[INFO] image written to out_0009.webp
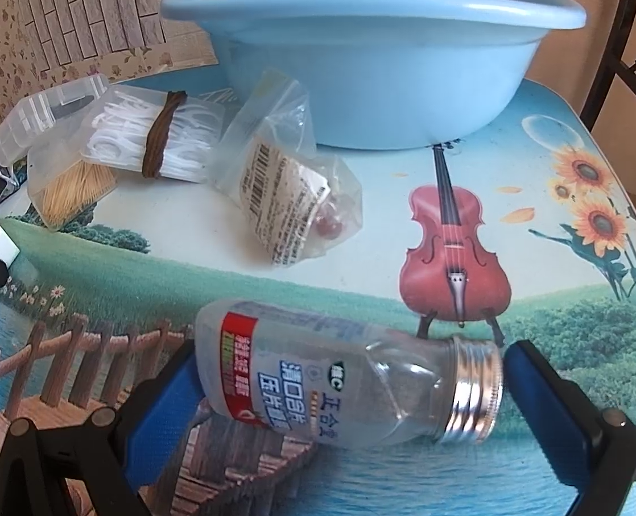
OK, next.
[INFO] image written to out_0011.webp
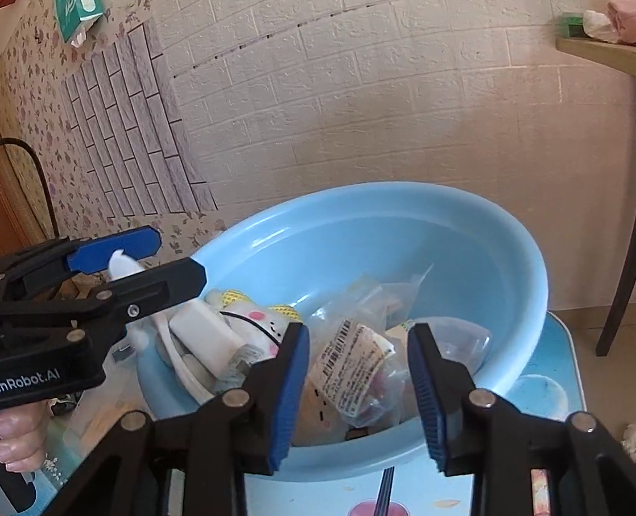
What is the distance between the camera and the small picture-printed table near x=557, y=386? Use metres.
0.182

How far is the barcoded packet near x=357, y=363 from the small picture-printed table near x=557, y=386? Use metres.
0.152

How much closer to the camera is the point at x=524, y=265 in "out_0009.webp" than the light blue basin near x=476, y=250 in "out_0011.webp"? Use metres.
0.093

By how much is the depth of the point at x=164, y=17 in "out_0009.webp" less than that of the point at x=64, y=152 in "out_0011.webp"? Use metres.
1.013

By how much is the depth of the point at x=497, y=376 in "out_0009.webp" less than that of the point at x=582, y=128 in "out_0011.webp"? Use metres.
0.407

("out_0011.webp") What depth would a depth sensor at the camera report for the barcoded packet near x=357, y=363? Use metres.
0.146

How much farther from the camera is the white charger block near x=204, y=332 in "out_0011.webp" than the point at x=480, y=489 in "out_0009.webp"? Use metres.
0.100

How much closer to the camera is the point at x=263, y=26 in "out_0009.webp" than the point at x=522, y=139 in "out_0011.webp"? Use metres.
0.453

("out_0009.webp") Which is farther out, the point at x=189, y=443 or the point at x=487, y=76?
point at x=487, y=76

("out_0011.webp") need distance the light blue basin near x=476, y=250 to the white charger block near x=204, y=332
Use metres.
0.183

